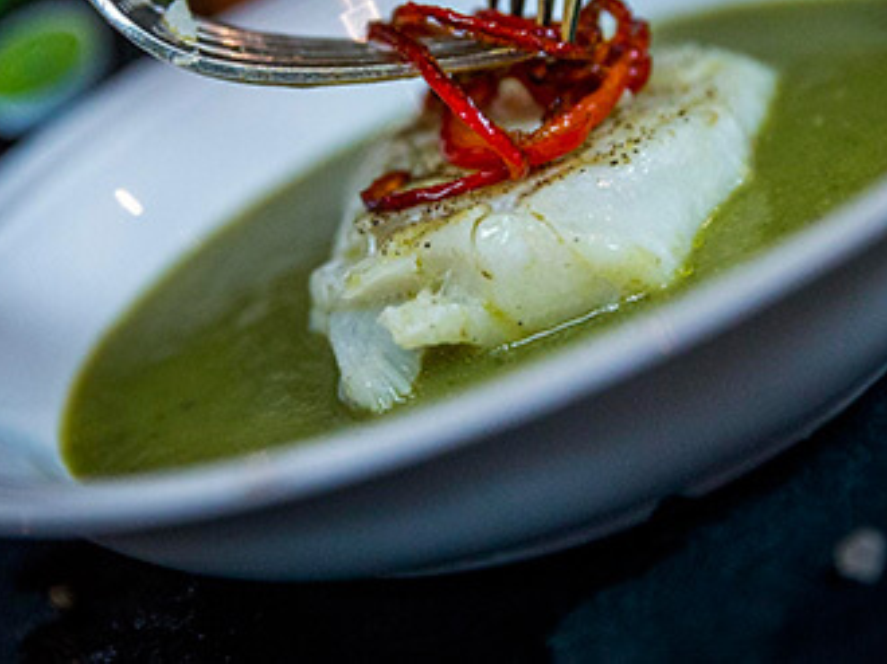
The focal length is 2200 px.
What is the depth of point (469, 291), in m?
0.316
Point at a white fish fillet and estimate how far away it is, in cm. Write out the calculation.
Location: (541, 229)
Endpoints: (331, 342), (772, 95)
Apparent size = sqrt((772 - 331)^2 + (342 - 95)^2) = 505 px
Actual size ≈ 7.4 cm
Distance from the camera = focal length * actual size / apparent size = 2200 * 7.4 / 505 = 32.2 cm
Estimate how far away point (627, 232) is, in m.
0.318
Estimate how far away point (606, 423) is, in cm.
26.8
